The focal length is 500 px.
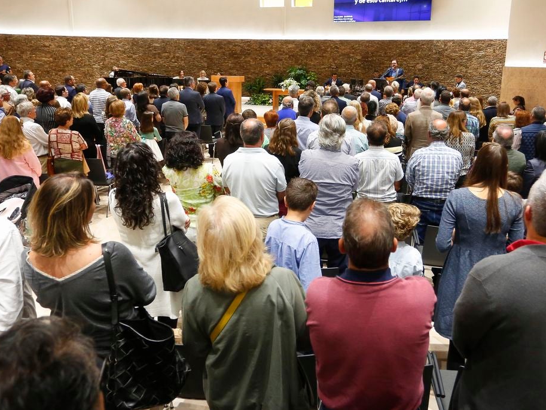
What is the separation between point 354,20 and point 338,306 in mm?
15539

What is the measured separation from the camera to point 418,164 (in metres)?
3.78

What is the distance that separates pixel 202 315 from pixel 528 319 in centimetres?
111

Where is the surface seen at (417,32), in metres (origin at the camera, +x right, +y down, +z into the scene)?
(4.35, -5.15, 14.98)

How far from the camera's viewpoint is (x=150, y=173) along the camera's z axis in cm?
280

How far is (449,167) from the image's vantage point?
3.69m

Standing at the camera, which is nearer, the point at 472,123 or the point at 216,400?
the point at 216,400

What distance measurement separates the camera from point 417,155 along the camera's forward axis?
384 cm

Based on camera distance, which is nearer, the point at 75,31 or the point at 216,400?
the point at 216,400

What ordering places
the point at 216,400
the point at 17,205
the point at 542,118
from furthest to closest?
the point at 542,118, the point at 17,205, the point at 216,400

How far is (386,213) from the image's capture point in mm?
1739

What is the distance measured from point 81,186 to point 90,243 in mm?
227

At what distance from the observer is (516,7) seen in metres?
12.4

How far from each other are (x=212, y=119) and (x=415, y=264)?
7.50 m

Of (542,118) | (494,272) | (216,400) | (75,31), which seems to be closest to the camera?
(494,272)

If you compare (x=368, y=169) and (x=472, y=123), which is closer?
(x=368, y=169)

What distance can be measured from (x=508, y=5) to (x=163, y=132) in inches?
417

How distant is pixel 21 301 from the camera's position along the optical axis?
2125mm

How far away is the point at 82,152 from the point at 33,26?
546 inches

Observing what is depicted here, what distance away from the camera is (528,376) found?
1536mm

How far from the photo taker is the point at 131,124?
20.4ft

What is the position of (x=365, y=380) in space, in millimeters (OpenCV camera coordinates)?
(311, 592, 1652)

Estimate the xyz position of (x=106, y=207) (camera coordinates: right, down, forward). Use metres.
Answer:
(-2.28, 0.04, 7.13)
